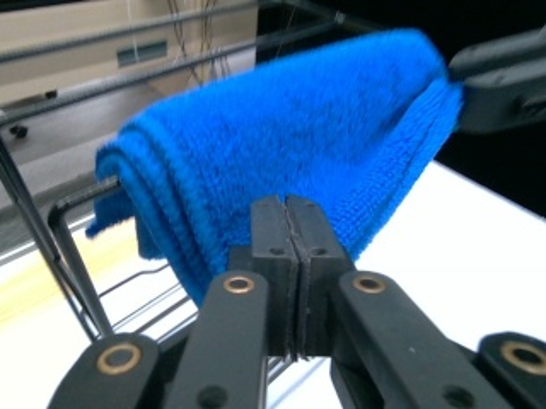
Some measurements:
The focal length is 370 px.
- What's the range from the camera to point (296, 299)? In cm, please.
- 8 cm.
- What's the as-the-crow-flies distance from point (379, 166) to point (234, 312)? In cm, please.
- 10 cm.
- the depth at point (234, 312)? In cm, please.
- 6 cm.
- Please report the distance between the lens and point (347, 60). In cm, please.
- 15 cm.
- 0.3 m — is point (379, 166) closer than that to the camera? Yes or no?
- Yes.
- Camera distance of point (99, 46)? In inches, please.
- 48 in.
